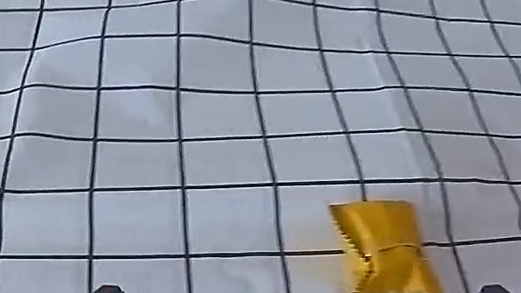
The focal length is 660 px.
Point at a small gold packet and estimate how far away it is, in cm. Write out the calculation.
Pixel: (379, 233)
Opposite edges: (346, 260), (420, 242)
Apparent size = √((420 − 346)² + (260 − 242)²) = 76 px
Real size ≈ 3.8 cm
Distance = focal length × real size ÷ apparent size = 660 × 3.8 ÷ 76 = 33.0 cm
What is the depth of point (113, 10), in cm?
41.0
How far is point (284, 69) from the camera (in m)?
0.410
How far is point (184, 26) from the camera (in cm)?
40.1
